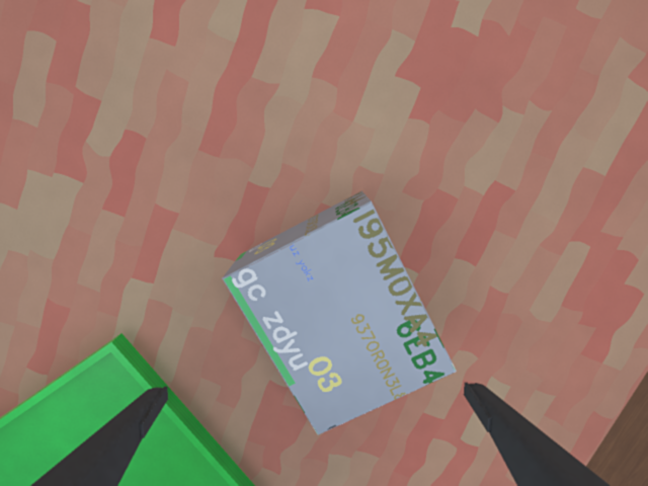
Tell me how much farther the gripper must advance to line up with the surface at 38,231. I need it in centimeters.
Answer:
approximately 14.3 cm
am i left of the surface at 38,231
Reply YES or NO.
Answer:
NO
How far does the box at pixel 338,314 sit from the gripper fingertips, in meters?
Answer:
approximately 0.092 m
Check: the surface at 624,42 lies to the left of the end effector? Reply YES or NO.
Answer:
NO
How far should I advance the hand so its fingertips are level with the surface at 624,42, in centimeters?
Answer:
approximately 13.3 cm
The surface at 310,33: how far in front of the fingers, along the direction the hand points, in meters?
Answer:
approximately 0.136 m
